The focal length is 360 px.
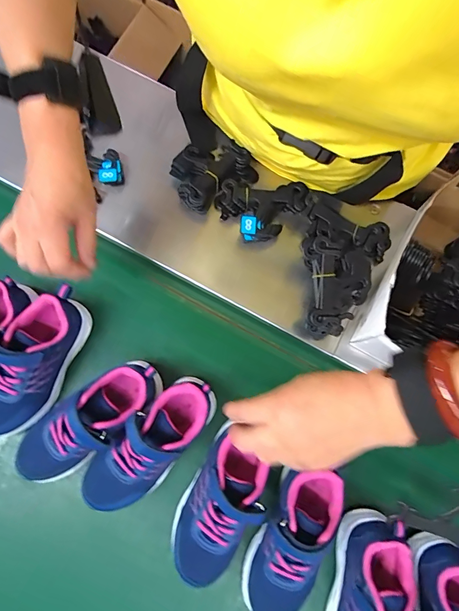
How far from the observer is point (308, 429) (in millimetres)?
267

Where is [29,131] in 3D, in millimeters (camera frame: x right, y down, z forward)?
(-172, -150, 309)

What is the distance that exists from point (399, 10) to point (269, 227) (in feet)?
0.973

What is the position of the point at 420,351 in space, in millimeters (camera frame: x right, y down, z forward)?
(136, 33, 256)

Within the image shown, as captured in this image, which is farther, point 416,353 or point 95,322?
point 95,322

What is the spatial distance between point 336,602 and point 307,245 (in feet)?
1.289

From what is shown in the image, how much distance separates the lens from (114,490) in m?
0.379

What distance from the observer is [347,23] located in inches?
7.01

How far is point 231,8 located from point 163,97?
50.2 centimetres

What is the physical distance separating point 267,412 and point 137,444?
0.150 metres

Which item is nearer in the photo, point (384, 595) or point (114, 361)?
point (384, 595)

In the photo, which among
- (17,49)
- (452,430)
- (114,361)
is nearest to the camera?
(452,430)

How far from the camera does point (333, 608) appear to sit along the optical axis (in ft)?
1.278

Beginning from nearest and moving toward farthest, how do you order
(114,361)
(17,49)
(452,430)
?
1. (452,430)
2. (17,49)
3. (114,361)

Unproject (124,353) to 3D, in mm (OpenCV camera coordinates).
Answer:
(-133, 60, 455)

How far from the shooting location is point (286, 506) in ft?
1.226

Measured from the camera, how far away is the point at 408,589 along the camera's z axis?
0.360m

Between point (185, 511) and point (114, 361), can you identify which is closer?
point (185, 511)

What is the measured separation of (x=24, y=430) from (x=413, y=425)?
40.5 centimetres

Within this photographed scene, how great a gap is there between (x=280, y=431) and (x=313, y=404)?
3.2 cm

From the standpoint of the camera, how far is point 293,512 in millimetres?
360

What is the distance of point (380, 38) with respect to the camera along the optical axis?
0.582ft

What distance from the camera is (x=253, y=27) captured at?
0.195 m
